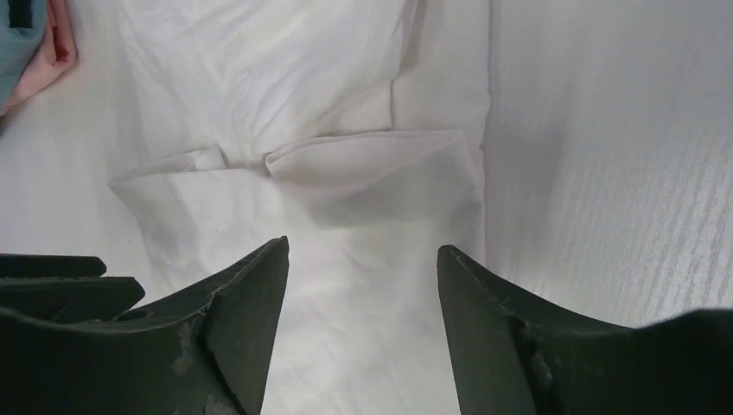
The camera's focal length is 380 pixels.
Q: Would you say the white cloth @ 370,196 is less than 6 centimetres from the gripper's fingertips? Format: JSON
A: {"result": true}
